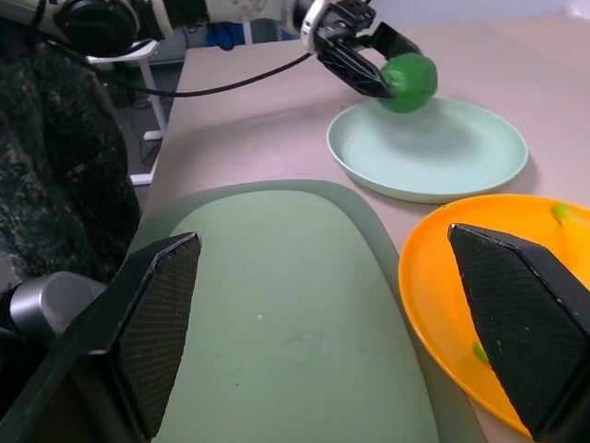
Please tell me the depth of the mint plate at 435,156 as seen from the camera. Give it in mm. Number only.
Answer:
373
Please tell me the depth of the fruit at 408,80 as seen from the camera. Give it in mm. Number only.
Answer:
338
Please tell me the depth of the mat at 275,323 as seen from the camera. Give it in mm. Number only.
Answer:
240
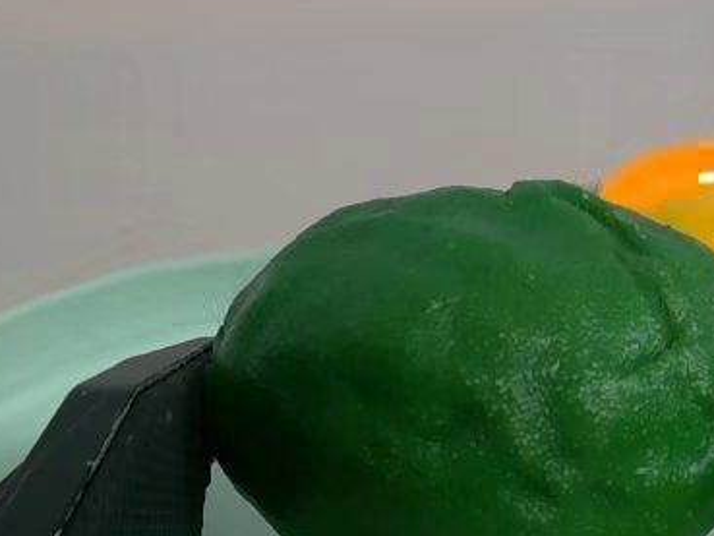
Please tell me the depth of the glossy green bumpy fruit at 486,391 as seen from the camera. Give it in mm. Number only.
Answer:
73
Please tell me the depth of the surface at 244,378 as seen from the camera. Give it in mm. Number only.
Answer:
87
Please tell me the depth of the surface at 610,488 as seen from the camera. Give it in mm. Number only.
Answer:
73
